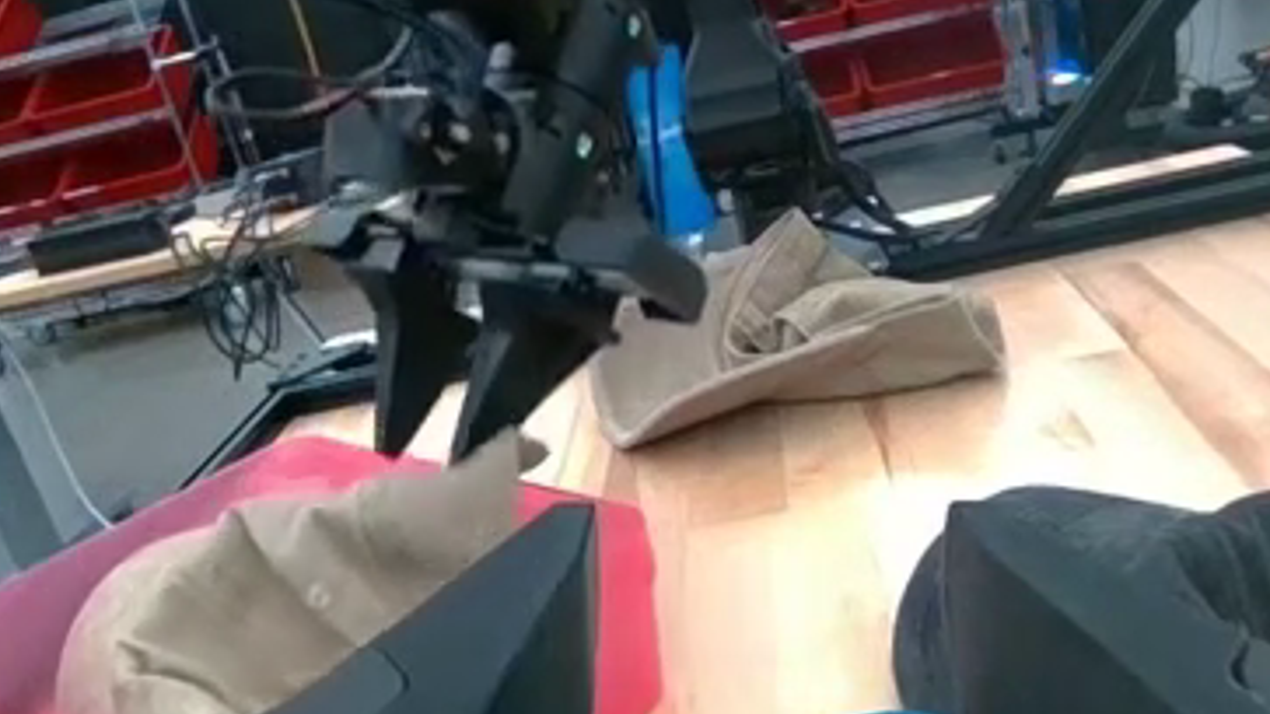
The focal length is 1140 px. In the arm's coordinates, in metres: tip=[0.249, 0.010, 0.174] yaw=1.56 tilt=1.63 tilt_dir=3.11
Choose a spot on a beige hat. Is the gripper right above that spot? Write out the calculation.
Beige hat: at (260, 614)
Spot straight below the gripper: below the picture
Gap right in the picture ≈ -0.168 m
Gap up in the picture ≈ 0.227 m
Picture right, in the arm's axes = (cos(yaw), sin(yaw)) = (cos(1.56), sin(1.56)) = (0.011, 1.000)
Picture up, in the arm's axes = (-sin(yaw), cos(yaw)) = (-1.000, 0.011)
Move = gap right × picture right + gap up × picture up = -0.168 × (0.011, 1.000) + 0.227 × (-1.000, 0.011) = (-0.229, -0.166) m
Goal = tip + move = (0.249, 0.010) + (-0.229, -0.166) = (0.020, -0.156) m
Distance to move = √((-0.229)² + (-0.166)²) = 0.283 m
Lined up (within 0.02 m)? 0.283 ≥ 0.02, so no
